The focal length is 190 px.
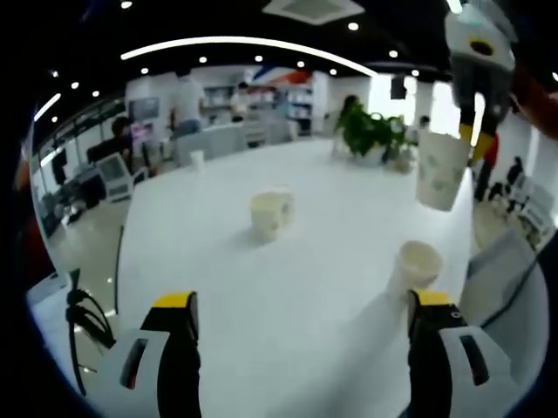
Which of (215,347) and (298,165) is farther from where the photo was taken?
(298,165)

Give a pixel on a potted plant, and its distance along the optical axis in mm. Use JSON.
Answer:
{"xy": [370, 131], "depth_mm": 707}

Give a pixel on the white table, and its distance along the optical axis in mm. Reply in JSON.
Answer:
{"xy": [331, 340], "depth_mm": 212}

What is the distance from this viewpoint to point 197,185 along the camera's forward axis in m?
0.639

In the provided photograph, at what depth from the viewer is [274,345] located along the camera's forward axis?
205 mm

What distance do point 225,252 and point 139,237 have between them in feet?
0.950

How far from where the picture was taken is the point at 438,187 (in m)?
0.159

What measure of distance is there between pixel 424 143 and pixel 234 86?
5373 mm

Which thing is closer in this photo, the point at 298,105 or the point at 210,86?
the point at 210,86

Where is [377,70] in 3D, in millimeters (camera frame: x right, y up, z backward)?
(2448, 4392, -4002)

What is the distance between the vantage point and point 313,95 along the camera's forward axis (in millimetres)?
5231

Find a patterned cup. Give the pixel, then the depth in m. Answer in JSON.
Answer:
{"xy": [442, 171], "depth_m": 0.149}

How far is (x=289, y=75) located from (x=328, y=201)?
5.838 metres

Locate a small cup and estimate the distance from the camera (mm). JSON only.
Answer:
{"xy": [197, 159], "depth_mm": 785}

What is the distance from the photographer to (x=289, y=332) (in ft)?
0.733

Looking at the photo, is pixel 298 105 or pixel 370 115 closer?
pixel 370 115

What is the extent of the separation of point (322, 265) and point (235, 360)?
22.3 centimetres

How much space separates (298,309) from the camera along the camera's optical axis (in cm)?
25.6

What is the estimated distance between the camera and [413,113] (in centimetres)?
385.3

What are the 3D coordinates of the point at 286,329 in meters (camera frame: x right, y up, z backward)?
(-0.015, -0.164, -0.227)

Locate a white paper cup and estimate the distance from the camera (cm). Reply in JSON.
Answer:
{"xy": [270, 215], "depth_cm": 35.7}

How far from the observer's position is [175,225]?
428mm
